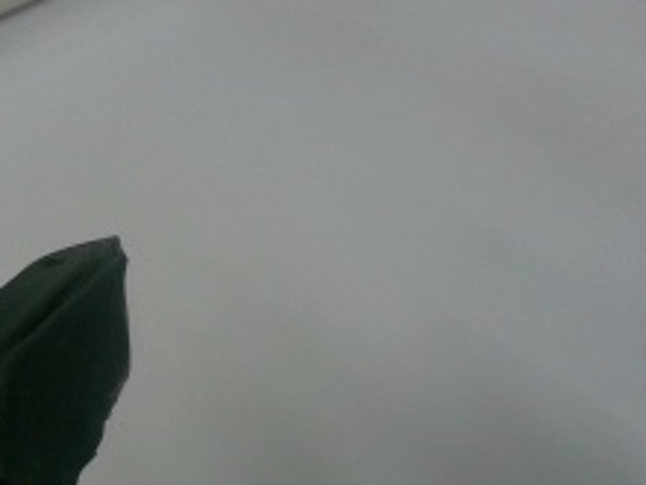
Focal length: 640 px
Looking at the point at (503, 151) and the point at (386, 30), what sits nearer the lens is the point at (503, 151).
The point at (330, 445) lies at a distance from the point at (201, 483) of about 40 millimeters.
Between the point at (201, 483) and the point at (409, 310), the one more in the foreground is the point at (201, 483).
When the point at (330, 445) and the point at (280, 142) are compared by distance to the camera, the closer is the point at (330, 445).
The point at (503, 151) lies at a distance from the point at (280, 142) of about 99 millimeters.
